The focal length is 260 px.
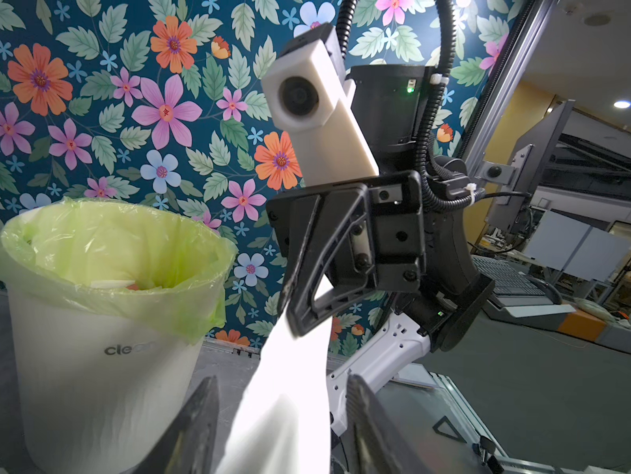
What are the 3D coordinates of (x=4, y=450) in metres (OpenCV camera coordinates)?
(-0.426, 0.275, 0.312)

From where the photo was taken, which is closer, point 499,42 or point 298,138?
point 298,138

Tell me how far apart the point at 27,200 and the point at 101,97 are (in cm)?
28.9

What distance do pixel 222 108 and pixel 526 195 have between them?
570mm

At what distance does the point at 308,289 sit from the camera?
5.27 inches

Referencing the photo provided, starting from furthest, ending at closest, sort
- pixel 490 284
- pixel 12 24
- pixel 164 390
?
pixel 12 24, pixel 490 284, pixel 164 390

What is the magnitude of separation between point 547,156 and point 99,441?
2.546 feet

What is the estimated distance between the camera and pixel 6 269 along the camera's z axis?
0.23 metres

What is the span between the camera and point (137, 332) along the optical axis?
0.27 m

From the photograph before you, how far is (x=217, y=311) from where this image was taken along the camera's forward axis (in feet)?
1.19

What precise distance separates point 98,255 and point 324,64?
1.565 ft

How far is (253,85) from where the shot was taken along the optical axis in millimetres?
540

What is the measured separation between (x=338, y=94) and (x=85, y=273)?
489mm

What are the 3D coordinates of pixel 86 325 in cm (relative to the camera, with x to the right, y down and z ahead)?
(-23.1, 8.3, 24.2)

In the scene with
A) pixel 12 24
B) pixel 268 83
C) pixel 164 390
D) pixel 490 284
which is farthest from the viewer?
pixel 12 24

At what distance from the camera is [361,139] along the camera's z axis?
17.0cm

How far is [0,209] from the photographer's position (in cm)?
52.5

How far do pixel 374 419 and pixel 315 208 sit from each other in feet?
0.34

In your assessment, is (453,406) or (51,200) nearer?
(51,200)

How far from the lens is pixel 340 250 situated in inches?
6.42

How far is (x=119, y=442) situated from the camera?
0.33 m

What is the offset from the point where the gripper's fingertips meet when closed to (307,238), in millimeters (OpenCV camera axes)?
(5, -50, 51)

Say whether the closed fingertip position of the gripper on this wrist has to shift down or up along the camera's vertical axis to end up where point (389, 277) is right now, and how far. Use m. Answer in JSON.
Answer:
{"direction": "up", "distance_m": 0.027}

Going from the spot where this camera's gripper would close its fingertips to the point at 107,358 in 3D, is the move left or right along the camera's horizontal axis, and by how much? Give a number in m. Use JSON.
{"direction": "left", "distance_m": 0.216}

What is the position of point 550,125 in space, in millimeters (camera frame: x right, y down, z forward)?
(410, -185, 520)

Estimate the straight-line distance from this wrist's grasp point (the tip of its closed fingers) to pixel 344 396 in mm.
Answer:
346

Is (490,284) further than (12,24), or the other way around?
(12,24)
